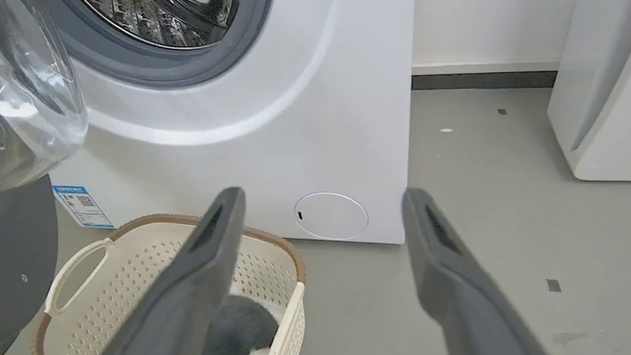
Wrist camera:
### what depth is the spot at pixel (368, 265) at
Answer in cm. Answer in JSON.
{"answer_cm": 63.5}

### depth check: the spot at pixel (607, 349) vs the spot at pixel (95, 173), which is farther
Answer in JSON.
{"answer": "spot at pixel (95, 173)"}

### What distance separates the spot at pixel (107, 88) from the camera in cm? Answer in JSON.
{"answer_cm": 52.1}

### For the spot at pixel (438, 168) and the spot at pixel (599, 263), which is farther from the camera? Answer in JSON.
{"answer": "spot at pixel (438, 168)"}

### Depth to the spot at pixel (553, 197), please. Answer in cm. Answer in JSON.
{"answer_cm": 68.5}

